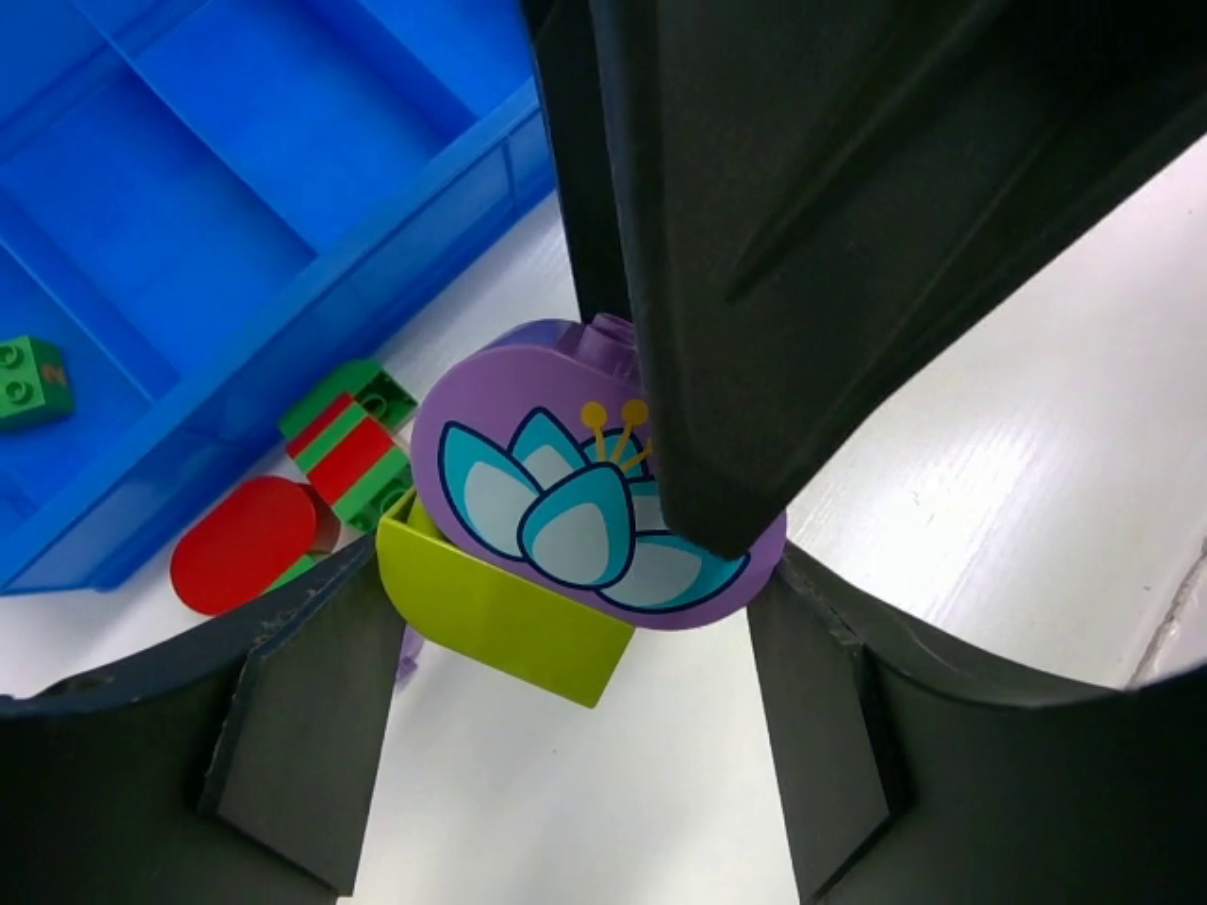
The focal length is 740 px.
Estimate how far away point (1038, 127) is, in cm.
6.4
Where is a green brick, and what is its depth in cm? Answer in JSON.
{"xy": [34, 391], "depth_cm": 30.4}
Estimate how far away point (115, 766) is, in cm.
6.1
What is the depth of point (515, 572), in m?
0.12
